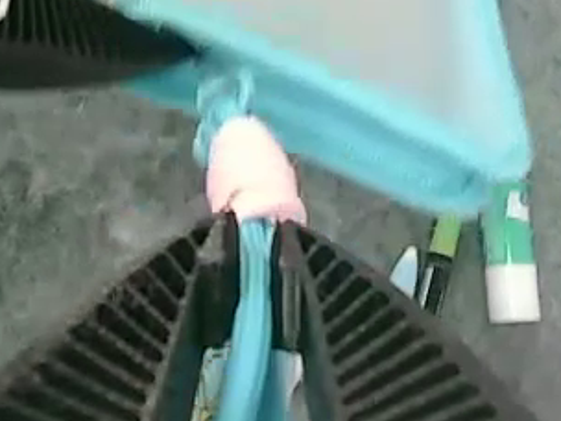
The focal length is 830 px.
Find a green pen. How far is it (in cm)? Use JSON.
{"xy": [512, 276], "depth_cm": 32.5}
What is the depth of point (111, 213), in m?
0.304
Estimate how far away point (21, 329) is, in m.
0.286
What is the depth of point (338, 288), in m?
0.114
